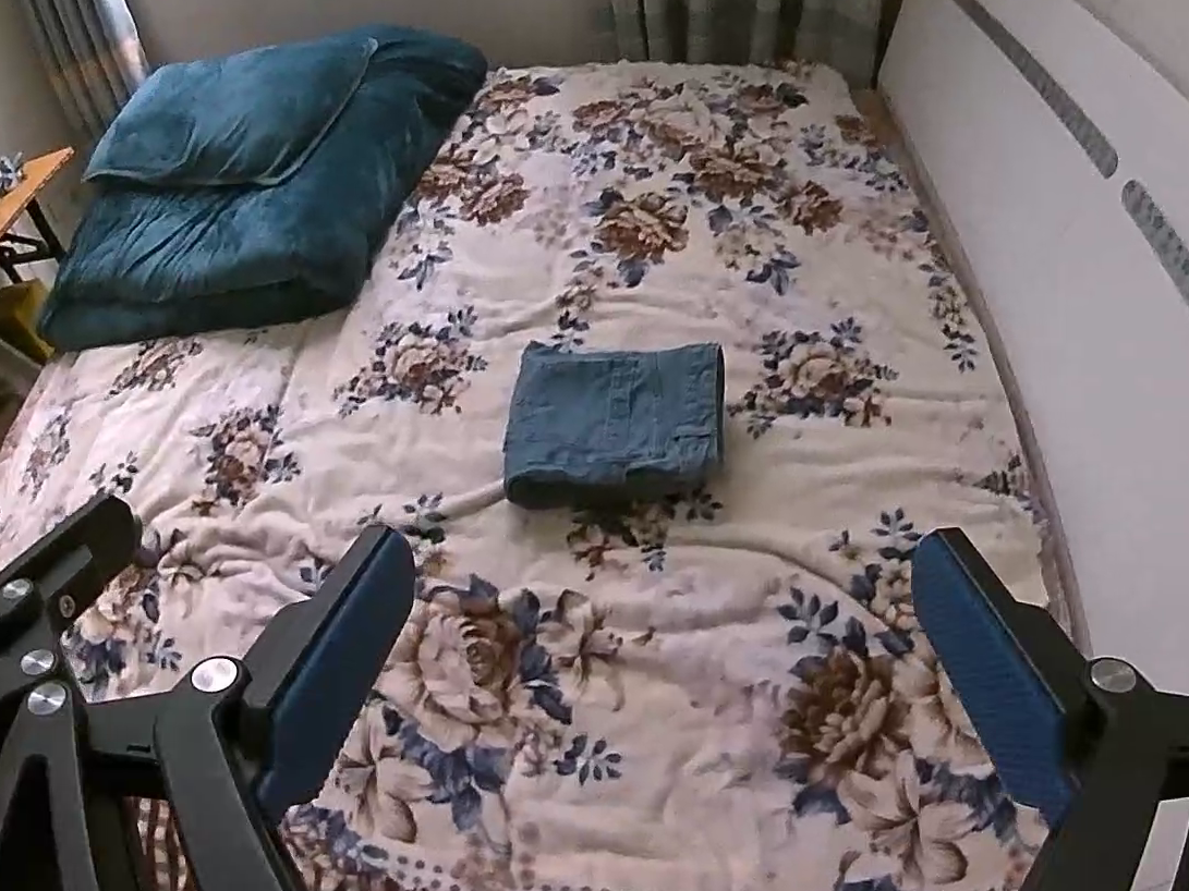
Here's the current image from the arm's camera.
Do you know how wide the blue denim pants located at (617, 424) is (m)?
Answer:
0.271
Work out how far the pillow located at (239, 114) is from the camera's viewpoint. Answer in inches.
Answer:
42.5
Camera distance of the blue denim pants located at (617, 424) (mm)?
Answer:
824
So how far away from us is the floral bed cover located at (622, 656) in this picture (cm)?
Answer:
67.5
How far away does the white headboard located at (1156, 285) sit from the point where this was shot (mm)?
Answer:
631
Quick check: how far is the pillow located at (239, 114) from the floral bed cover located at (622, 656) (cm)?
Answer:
119.2
